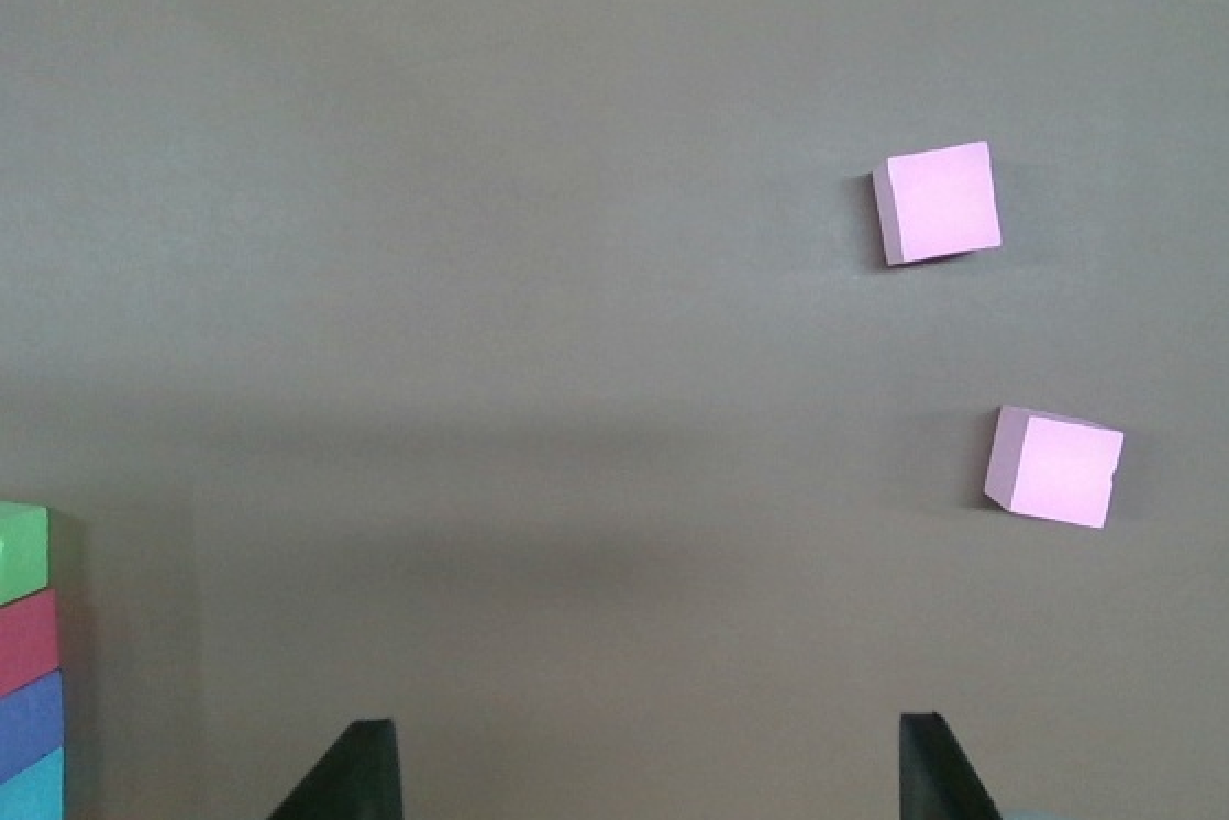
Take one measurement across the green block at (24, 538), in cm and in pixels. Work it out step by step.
True span ≈ 6.4 cm
Opposite edges: (24, 504), (24, 594)
Span in the image = 594 - 504 = 90 px
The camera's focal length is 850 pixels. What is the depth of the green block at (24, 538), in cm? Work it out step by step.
Distance from the camera = focal length × true span / span in the image = 850 × 6.4 / 90 = 60.4 cm
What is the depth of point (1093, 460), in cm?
52.8
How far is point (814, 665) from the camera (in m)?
0.61
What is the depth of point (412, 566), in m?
0.61
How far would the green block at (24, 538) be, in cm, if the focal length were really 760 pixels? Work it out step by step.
Distance from the camera = focal length × true span / span in the image = 760 × 6.4 / 90 = 54.0 cm
